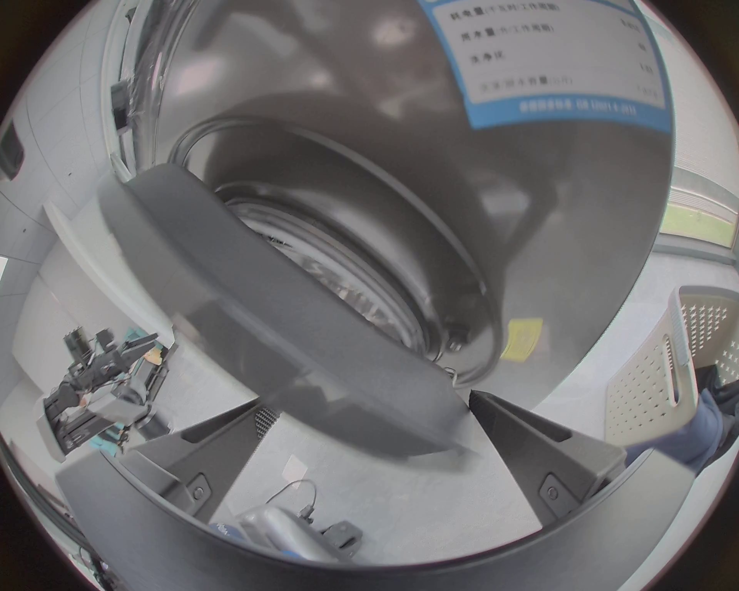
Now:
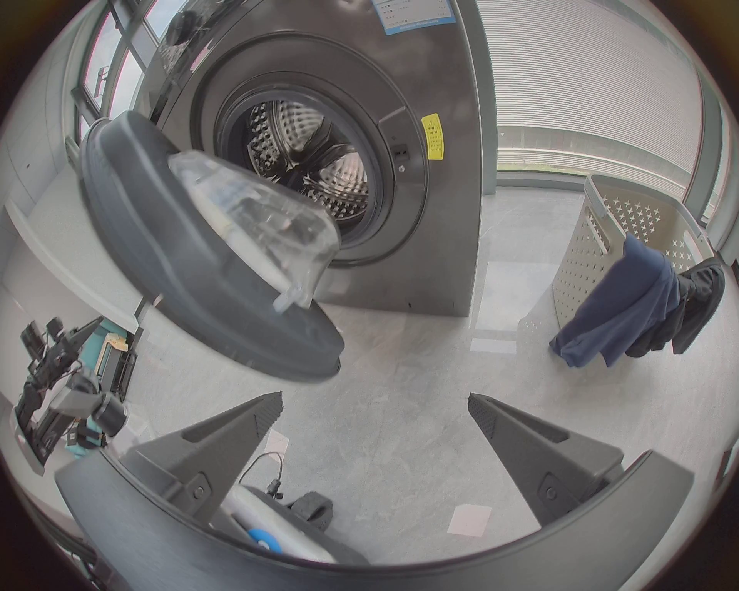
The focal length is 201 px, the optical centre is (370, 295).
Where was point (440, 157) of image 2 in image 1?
[520, 360]
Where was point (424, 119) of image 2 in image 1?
[515, 321]
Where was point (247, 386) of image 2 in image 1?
[268, 443]
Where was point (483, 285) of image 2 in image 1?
hidden
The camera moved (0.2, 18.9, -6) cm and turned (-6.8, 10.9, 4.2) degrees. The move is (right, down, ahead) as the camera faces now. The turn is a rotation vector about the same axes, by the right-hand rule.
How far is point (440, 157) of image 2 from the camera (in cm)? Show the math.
In image 1: (520, 360)
Lens distortion: too large to triangulate
Estimated depth ≈ 20.5 cm
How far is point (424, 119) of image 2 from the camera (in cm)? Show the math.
In image 1: (515, 321)
Lens distortion: too large to triangulate
Estimated depth ≈ 17.1 cm
